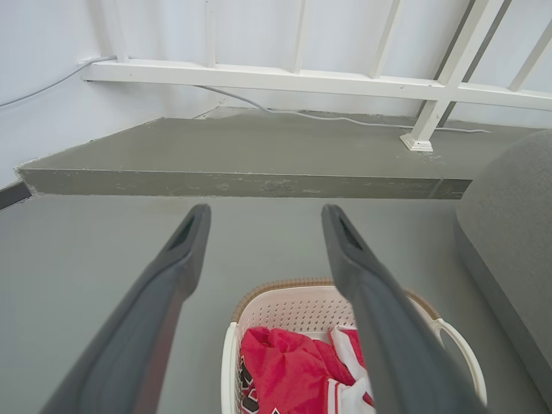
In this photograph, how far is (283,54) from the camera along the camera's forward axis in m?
0.810

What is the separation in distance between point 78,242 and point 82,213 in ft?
0.271

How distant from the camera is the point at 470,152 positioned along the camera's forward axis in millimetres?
842

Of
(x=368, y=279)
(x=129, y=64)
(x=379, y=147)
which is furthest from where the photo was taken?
(x=379, y=147)

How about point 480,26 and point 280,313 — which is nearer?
point 280,313

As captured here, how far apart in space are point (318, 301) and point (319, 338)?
7.8cm

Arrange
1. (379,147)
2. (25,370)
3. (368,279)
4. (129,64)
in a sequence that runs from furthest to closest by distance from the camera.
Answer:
(379,147)
(129,64)
(25,370)
(368,279)

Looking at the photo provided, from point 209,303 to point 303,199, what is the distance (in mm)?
344

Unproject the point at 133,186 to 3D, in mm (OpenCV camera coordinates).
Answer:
(-328, -49, 623)

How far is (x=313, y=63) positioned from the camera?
84.4cm

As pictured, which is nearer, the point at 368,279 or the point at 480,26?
the point at 368,279

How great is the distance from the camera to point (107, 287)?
48.4cm

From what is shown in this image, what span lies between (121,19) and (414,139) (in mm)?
780

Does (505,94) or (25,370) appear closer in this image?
(25,370)

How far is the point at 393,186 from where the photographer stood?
722mm

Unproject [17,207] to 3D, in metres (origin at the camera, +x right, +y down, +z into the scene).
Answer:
(-0.577, 0.003, 0.570)

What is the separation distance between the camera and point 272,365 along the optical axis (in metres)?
0.351

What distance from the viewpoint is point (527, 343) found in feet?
1.443

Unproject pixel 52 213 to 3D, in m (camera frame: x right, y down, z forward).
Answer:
(-0.492, 0.015, 0.574)

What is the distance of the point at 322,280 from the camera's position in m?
0.396

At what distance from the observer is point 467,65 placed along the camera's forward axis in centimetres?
66.5

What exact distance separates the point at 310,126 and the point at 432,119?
0.323 meters

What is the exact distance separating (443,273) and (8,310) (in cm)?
81.8
